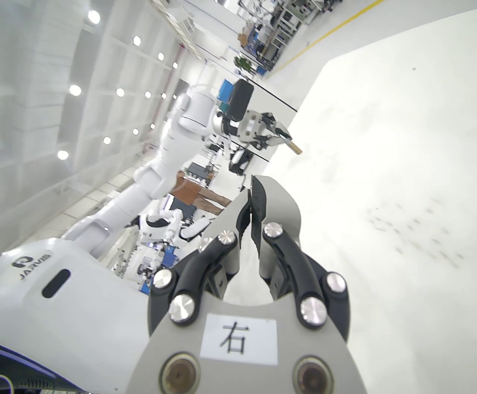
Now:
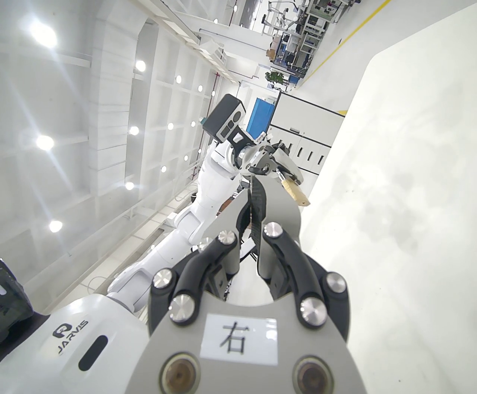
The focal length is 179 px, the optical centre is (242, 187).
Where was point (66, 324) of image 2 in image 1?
[26, 257]
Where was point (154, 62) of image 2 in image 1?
[110, 16]
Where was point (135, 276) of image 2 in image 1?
[90, 227]
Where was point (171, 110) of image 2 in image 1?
[123, 74]
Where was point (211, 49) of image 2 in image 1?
[179, 17]
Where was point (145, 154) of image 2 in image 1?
[86, 119]
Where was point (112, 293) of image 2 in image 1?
[66, 242]
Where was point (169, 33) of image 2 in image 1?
out of view
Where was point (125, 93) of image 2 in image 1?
[70, 44]
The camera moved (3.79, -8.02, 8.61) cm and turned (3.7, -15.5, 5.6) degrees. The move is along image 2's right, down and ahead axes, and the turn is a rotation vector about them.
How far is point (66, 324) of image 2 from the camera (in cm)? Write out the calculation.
Same point in image 1: (26, 257)
Lens distortion: too large to triangulate
Depth: about 32.3 cm
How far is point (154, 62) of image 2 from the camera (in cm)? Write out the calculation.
Same point in image 1: (110, 16)
Lens distortion: too large to triangulate
Depth: about 372.0 cm
